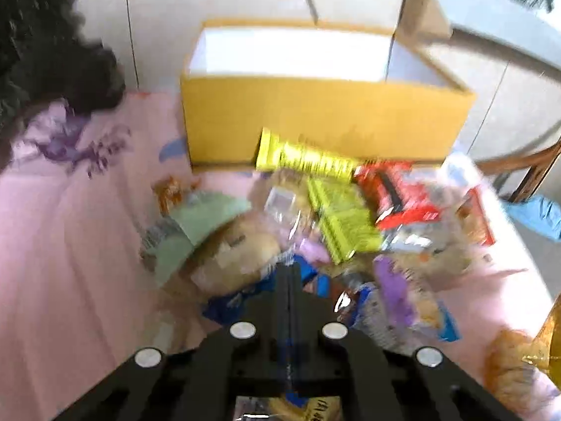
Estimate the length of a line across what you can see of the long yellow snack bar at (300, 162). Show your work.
Actual span ≈ 10.1 cm
Edges: (259, 148), (350, 179)
Apparent span = √((350 - 259)² + (179 - 148)²) = 96 px
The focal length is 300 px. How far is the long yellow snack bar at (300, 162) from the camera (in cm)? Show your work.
Depth = focal length · actual span / apparent span = 300 · 10.1 / 96 = 31.6 cm
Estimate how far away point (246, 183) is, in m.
0.332
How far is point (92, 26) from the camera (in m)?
0.393
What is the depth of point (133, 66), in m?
0.467
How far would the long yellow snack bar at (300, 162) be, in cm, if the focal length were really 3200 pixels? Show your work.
Depth = focal length · actual span / apparent span = 3200 · 10.1 / 96 = 336.7 cm
